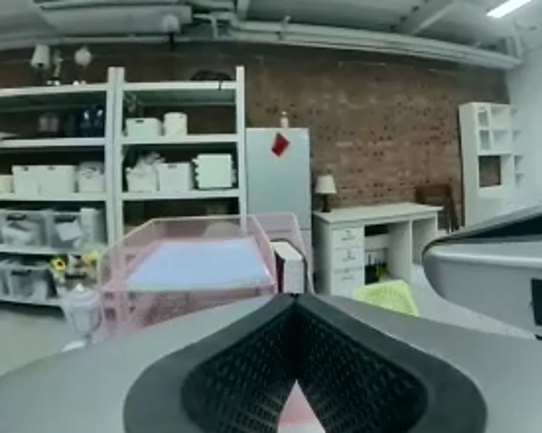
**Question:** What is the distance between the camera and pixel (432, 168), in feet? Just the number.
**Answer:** 10.3

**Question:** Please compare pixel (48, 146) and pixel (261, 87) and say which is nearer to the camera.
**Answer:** pixel (48, 146)

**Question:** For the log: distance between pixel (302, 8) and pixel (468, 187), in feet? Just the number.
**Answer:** 9.3

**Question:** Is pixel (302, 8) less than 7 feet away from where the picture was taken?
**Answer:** No.

